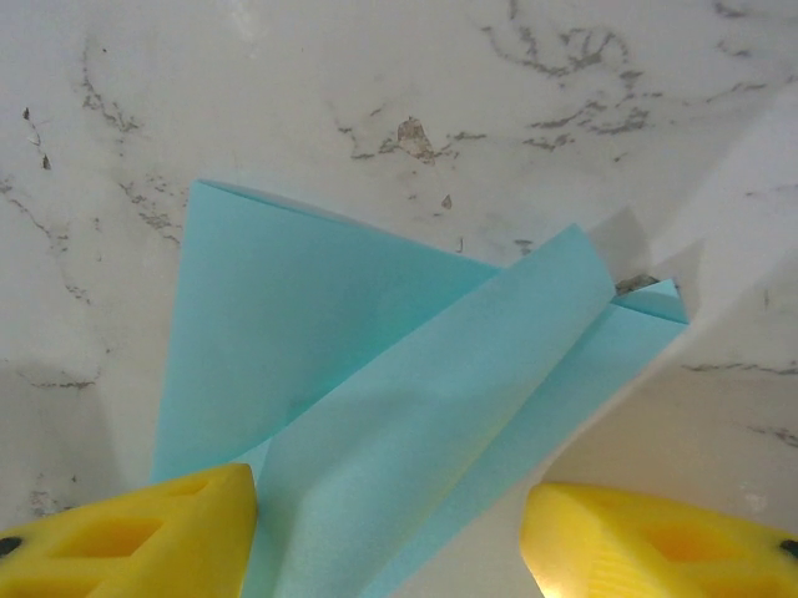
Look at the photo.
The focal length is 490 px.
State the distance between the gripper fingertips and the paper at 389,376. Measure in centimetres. 2.6
